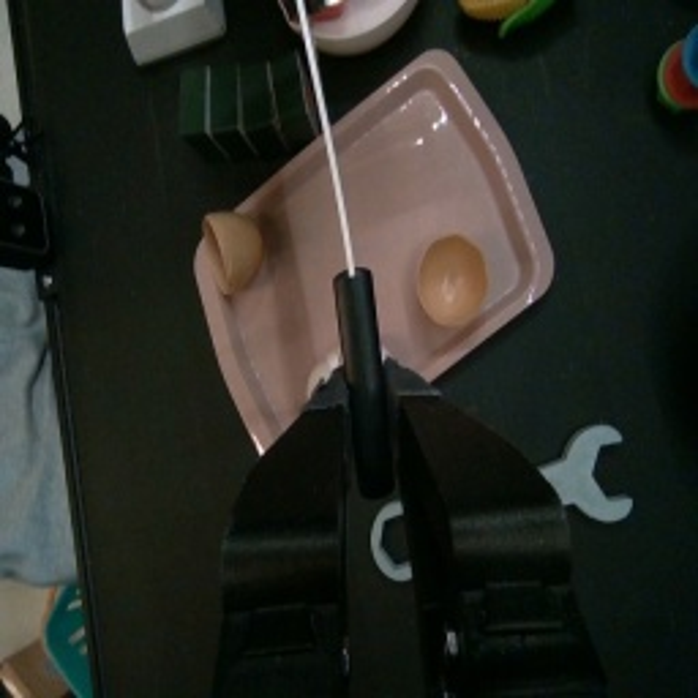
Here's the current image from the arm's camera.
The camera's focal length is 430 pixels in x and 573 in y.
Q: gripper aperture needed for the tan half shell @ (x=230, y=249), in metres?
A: 0.040
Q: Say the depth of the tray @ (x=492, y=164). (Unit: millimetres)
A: 281
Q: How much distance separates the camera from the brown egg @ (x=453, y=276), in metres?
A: 0.258
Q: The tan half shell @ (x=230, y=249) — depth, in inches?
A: 10.8
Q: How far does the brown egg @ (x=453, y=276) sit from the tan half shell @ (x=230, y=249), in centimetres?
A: 14.1
